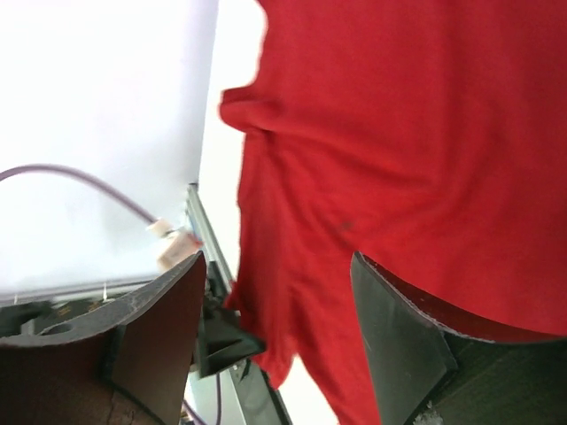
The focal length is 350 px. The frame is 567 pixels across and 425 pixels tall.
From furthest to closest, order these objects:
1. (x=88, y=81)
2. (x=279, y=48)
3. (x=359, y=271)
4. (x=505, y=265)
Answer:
(x=88, y=81), (x=279, y=48), (x=505, y=265), (x=359, y=271)

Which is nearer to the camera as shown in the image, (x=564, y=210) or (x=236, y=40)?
(x=564, y=210)

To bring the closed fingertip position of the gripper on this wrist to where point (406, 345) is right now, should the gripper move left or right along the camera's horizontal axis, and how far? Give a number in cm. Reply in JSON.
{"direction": "right", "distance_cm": 3.3}

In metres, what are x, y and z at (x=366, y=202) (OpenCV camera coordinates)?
(0.060, -0.008, 0.245)

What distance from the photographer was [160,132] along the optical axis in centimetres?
65.9

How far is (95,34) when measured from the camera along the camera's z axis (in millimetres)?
518

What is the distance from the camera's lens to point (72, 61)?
0.53m

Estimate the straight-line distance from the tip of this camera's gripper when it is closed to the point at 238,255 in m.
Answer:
0.34

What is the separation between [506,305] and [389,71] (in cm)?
15.0

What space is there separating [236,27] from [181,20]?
6.45 inches

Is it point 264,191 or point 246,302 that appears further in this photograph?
point 246,302

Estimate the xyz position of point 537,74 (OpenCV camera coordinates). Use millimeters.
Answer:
(107, -58, 144)

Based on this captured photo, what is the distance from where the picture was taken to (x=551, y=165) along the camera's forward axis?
142 mm

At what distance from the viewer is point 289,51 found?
327mm

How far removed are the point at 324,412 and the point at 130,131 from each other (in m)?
0.56

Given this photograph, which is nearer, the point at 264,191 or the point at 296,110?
the point at 296,110

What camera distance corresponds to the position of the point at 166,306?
99 mm

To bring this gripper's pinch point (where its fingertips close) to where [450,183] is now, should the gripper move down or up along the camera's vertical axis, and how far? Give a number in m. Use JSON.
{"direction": "up", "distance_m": 0.037}

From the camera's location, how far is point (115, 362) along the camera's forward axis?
0.228 feet

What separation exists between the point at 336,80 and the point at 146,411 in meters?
0.25

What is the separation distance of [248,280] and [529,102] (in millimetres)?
370

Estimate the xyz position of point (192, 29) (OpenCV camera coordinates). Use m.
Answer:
(-0.146, -0.302, 0.565)

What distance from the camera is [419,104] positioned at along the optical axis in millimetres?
200

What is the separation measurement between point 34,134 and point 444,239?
0.65 meters

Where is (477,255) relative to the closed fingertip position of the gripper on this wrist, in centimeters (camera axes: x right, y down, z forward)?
(10.1, 0.1, 2.5)

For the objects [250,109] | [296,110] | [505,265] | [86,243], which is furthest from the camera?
[86,243]

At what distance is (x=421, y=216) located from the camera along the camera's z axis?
0.20m
